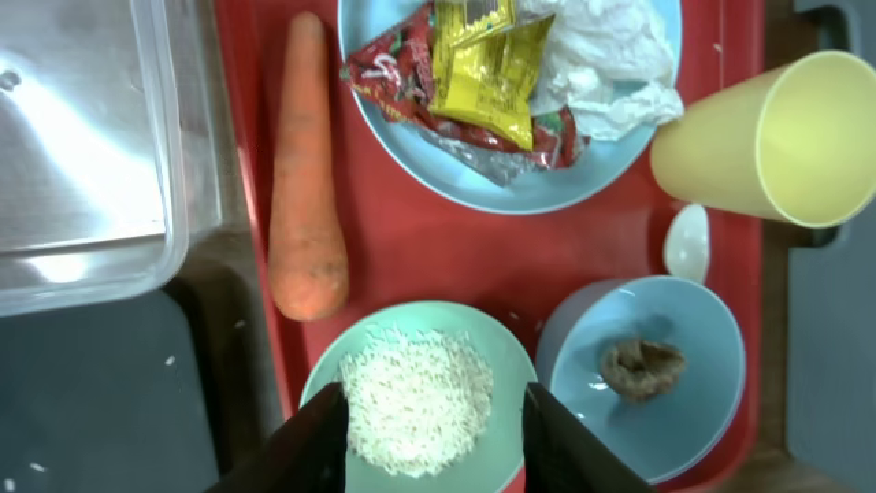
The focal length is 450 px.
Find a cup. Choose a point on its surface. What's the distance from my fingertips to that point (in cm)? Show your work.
Where the fingertips would meet: at (434, 405), depth ≈ 9.5 cm
Cup: at (780, 173), depth ≈ 24.0 cm
Forward = object depth - fingertip depth = 24.0 - 9.5 = 14.5 cm
Right of the fingertips ≈ 18.8 cm
Down from the fingertips ≈ -7.5 cm
Total distance = sqrt(forward^2 + right^2 + down^2) = sqrt(14.5^2 + 18.8^2 + (-7.5)^2) = 24.9 cm
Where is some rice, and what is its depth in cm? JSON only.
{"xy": [418, 382], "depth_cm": 25.0}
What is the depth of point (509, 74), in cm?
20.6
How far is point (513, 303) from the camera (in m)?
0.267
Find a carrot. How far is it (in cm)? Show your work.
Location: (308, 274)
Edges: (289, 29), (312, 320)
Span in pixels = sqrt((312 - 289)^2 + (320 - 29)^2) = 292 px
True span ≈ 13.9 cm
Depth = focal length * true span / span in pixels = 450 * 13.9 / 292 = 21.4 cm
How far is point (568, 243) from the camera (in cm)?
26.8
